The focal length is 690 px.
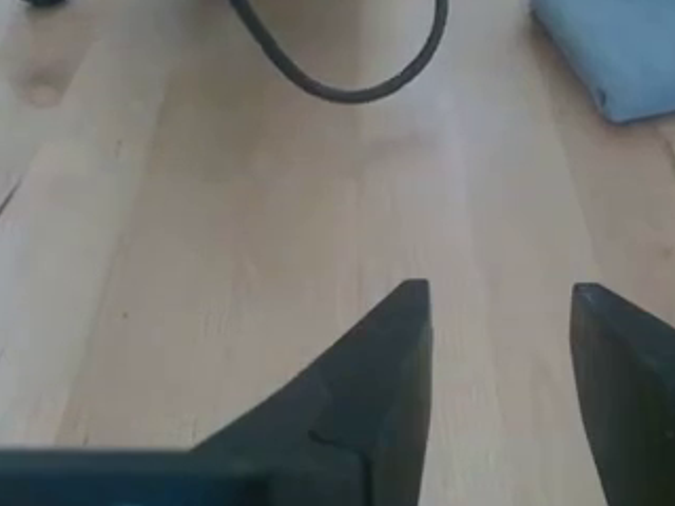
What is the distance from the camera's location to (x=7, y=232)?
289mm

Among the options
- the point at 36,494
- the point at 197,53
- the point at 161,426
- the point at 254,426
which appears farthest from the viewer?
the point at 197,53

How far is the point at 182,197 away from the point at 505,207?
13.5cm

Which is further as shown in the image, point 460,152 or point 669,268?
point 460,152

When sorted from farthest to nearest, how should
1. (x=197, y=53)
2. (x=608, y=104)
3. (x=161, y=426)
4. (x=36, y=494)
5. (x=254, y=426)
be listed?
(x=197, y=53), (x=608, y=104), (x=161, y=426), (x=254, y=426), (x=36, y=494)

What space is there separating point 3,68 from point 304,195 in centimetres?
18.1

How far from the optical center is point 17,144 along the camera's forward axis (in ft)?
1.067

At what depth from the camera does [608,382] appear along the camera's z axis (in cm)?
8.7

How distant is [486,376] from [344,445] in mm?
180

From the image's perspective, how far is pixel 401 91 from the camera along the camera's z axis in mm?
337

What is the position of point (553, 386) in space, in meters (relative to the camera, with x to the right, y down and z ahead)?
(0.073, 0.045, 0.227)

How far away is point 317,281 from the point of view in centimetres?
26.3

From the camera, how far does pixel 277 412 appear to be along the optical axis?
0.068 m

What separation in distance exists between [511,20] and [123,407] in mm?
283

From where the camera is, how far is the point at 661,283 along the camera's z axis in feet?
0.820

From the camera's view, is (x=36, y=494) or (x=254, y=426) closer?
(x=36, y=494)

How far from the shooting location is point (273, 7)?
1.292 feet

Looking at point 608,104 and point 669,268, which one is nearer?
point 669,268

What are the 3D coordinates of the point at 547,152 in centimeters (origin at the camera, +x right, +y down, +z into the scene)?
(9.6, -4.6, 30.2)

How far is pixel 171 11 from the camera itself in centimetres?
39.4

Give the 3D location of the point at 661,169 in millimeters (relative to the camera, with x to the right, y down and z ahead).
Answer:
(146, -37, 290)

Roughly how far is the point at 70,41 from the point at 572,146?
0.266 meters
